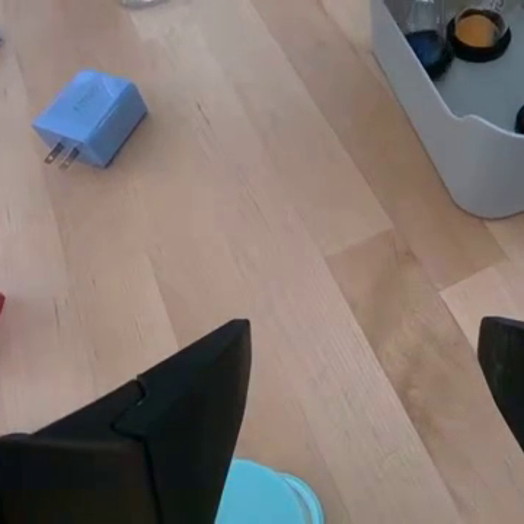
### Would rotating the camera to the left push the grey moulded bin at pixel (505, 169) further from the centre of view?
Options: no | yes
yes

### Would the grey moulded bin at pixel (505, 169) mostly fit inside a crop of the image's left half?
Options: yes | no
no

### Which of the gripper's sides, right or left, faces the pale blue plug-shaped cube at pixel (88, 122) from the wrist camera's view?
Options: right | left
left

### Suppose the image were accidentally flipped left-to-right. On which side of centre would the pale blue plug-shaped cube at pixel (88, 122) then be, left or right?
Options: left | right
right

